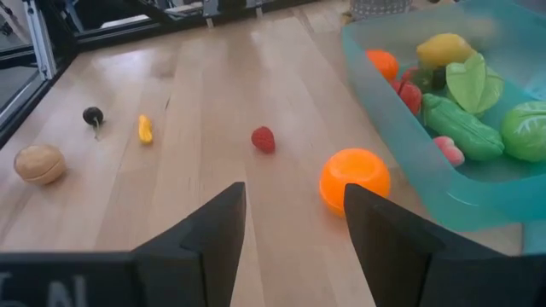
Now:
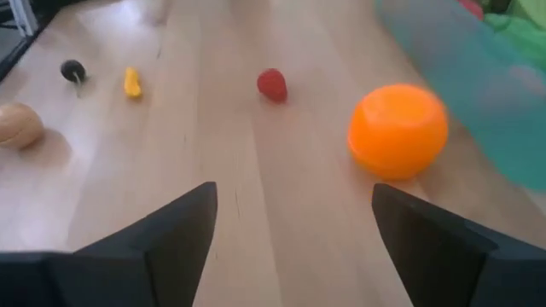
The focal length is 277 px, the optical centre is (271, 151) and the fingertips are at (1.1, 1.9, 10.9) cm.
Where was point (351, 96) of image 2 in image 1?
[326, 152]
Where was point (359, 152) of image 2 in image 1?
[328, 199]
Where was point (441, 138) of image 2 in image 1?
[385, 190]
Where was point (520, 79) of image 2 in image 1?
[442, 149]
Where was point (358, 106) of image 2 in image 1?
[326, 163]
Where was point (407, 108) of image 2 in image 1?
[361, 168]
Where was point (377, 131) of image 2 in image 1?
[339, 184]
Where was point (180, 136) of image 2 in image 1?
[186, 179]
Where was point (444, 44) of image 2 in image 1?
[393, 117]
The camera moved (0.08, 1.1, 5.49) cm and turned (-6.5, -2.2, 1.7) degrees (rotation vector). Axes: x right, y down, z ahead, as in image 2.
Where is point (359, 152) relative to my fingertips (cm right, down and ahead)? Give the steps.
In image 1: (328, 199)
Lens distortion: small
Corrected for the turn = (328, 199) rotated by (6.5, 2.2, -1.7) degrees = (339, 166)
Shift in x = 339 - 359 = -20 px
Pixels from centre = 339 - 271 = 68 px
Depth = (focal length * move right - pixels from centre * move ahead) / shift = (277 * 0.08 - 68 * 5.49) / (-20) = (22.16 - 373.32) / (-20) = -351.16 / (-20) = 17.6 cm
Right of the camera = (x - centre x) * depth / focal length = (359 - 271) * 17.6 / 277 = 5.6 cm
Down from the camera = (y - centre y) * depth / focal length = (152 - 151) * 17.6 / 277 = 0.1 cm
Offset = (right, down, depth) - fingertips = (5.6, 0.1, 17.6) - (1.1, 1.9, 10.9) = (4.5, -1.8, 6.7) cm
Between the fingers? no
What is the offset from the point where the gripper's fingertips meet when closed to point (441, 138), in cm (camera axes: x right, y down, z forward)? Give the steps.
In image 1: (385, 190)
Lens distortion: small
Corrected for the turn = (385, 190) rotated by (6.5, 2.2, -1.7) degrees = (397, 155)
Shift in x = 397 - 441 = -44 px
Pixels from centre = 397 - 271 = 126 px
Depth = (focal length * move right - pixels from centre * move ahead) / shift = (277 * 0.08 - 126 * 5.49) / (-44) = (22.16 - 691.74) / (-44) = -669.58 / (-44) = 15.2 cm
Right of the camera = (x - centre x) * depth / focal length = (441 - 271) * 15.2 / 277 = 9.3 cm
Down from the camera = (y - centre y) * depth / focal length = (138 - 151) * 15.2 / 277 = -0.7 cm
Offset = (right, down, depth) - fingertips = (9.3, -0.7, 15.2) - (1.1, 1.9, 10.9) = (8.2, -2.6, 4.3) cm
Between the fingers? no
